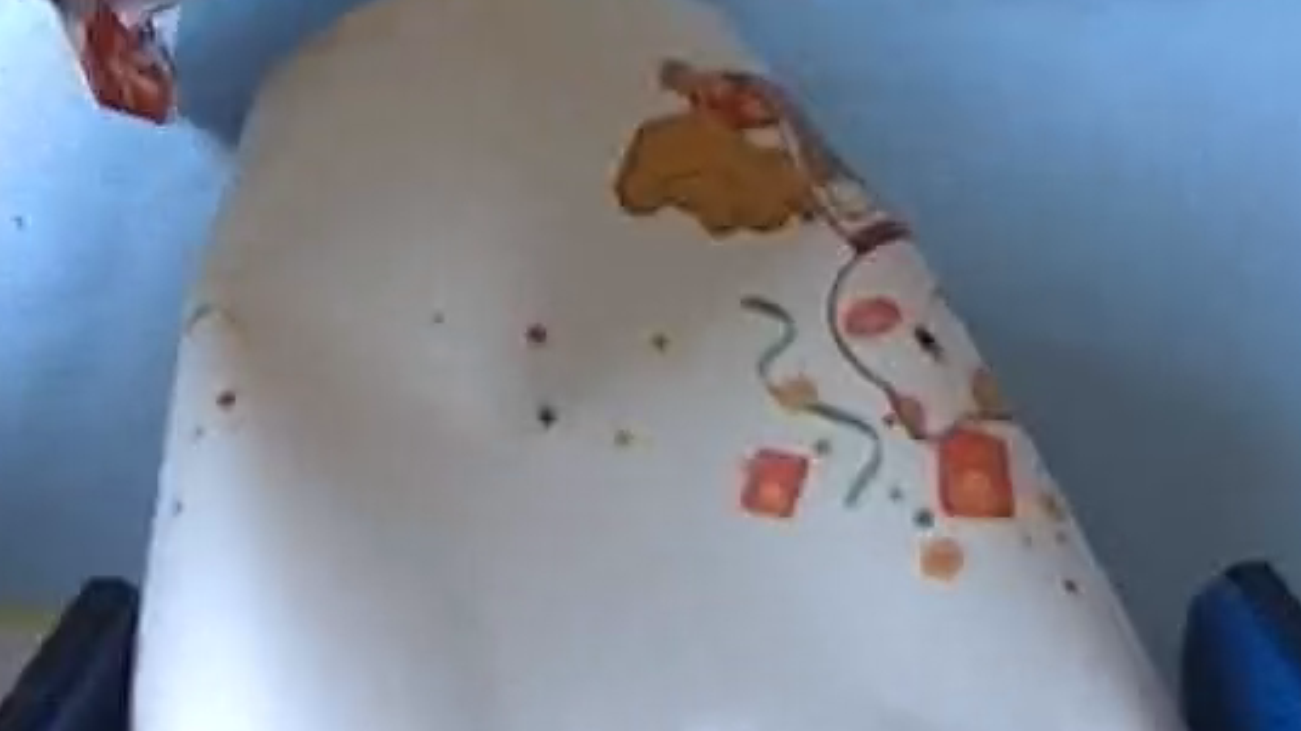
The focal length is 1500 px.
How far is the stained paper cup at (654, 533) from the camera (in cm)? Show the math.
Real size: about 6.8 cm
Edges: (156, 504), (1096, 560)
Size in pixels = sqrt((1096 - 156)^2 + (560 - 504)^2) = 942 px
Depth = focal length * real size / size in pixels = 1500 * 6.8 / 942 = 10.8 cm
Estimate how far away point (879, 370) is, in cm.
10.8
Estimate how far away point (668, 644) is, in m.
0.092
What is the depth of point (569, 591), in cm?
9.5
